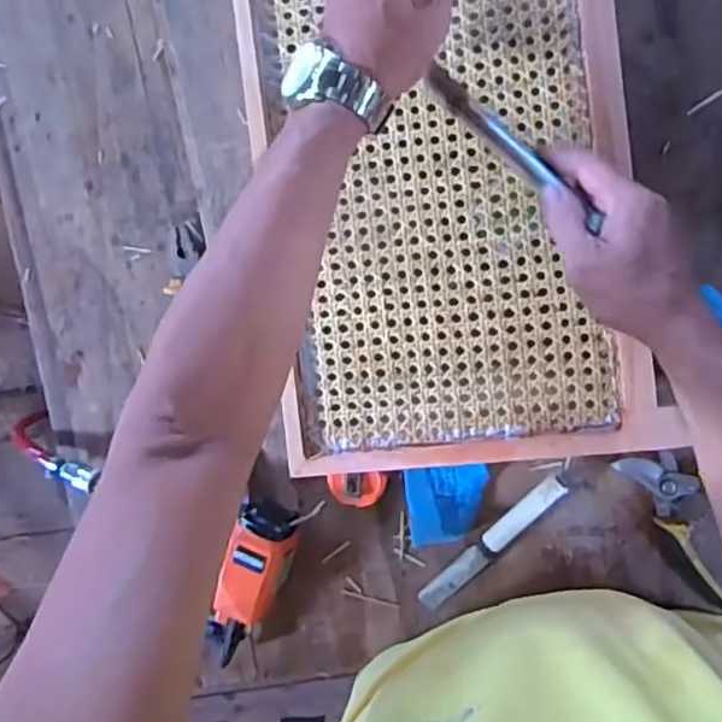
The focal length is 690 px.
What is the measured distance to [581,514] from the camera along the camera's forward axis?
0.669 meters

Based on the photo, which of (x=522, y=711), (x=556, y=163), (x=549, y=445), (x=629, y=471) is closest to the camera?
(x=522, y=711)

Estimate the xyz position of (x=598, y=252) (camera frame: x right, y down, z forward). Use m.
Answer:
(0.148, -0.067, 0.406)

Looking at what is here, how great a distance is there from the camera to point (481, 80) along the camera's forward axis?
21.21 inches

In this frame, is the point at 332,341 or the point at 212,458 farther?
the point at 332,341

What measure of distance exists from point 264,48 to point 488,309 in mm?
289

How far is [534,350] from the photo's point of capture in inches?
21.60

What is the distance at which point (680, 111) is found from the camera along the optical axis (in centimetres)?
60.9

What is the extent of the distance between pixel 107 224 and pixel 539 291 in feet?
1.524

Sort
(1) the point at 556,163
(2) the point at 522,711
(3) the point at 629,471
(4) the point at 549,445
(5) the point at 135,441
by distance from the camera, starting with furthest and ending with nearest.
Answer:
(3) the point at 629,471 → (4) the point at 549,445 → (1) the point at 556,163 → (5) the point at 135,441 → (2) the point at 522,711

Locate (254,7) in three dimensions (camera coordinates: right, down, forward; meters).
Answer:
(-0.085, -0.297, 0.585)

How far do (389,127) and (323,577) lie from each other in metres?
0.454

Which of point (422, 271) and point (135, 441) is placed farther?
point (422, 271)

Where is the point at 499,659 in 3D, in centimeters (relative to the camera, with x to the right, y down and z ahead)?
(8.0, 16.6, 38.7)

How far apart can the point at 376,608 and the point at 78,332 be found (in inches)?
16.60

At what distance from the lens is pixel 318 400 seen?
23.99 inches

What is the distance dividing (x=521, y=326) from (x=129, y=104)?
471 millimetres

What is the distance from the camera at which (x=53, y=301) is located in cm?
78.3

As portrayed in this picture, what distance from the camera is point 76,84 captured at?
74.9cm

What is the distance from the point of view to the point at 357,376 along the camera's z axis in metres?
0.596

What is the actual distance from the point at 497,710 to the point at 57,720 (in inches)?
7.35

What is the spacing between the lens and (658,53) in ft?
1.978
